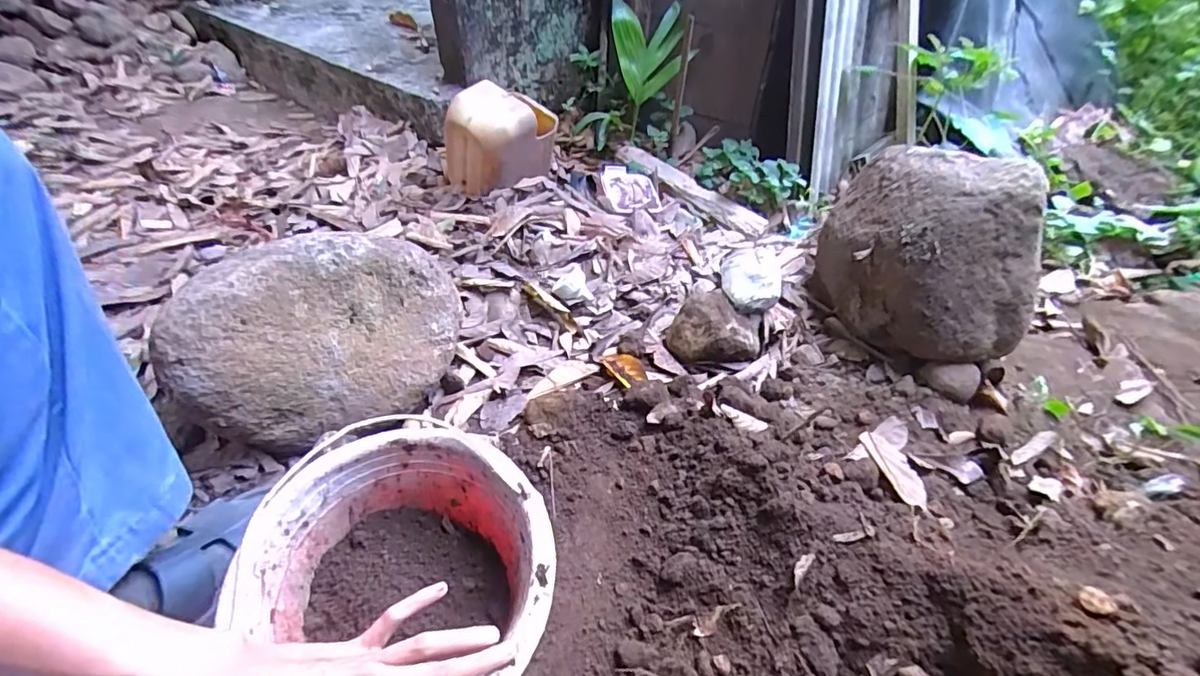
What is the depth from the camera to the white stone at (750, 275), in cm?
91.2
